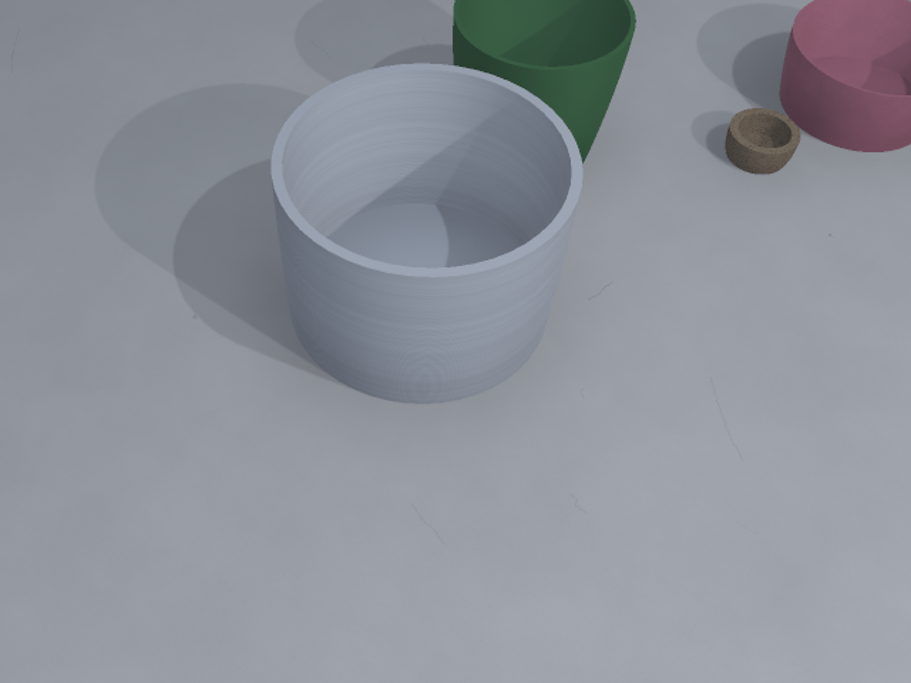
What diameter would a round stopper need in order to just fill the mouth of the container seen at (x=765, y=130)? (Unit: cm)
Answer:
2.6
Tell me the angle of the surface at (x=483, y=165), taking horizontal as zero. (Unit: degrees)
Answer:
88
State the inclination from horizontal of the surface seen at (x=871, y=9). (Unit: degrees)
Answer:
85
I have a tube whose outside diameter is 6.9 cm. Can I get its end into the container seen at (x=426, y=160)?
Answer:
Yes.
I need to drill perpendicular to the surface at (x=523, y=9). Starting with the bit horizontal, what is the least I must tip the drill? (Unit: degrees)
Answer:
5
